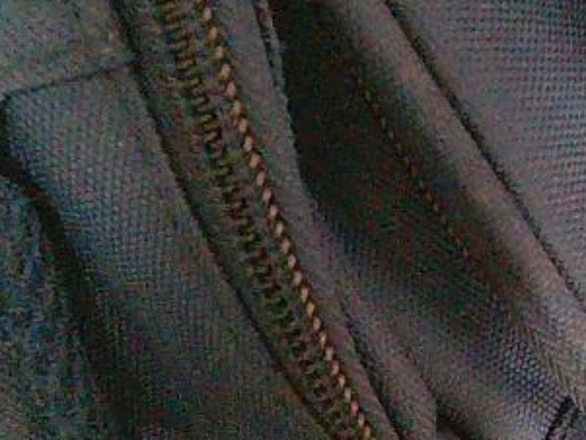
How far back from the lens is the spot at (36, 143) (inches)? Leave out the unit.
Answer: 3.1
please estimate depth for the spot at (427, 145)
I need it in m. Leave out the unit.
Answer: 0.080
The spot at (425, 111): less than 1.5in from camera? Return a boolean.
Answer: False
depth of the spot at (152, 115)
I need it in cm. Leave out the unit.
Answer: 7.6
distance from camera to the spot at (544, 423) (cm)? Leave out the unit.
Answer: 9.5
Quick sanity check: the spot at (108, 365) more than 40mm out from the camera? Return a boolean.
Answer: True
